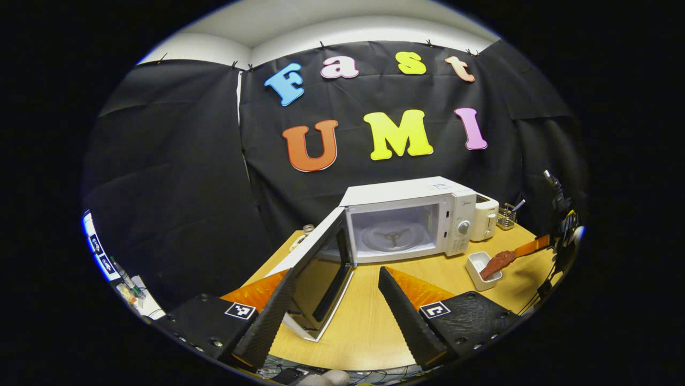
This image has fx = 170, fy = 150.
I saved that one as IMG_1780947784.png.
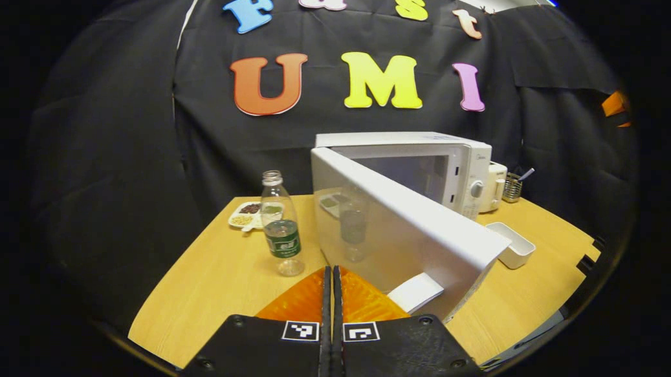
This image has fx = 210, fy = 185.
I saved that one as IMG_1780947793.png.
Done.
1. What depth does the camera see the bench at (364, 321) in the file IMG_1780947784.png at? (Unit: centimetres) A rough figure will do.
29 cm
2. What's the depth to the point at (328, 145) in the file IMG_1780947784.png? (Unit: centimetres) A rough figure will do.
85 cm
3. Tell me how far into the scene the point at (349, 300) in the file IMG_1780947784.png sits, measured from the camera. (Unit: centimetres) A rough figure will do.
37 cm
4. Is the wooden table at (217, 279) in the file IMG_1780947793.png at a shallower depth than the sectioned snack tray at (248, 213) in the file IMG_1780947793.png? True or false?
True
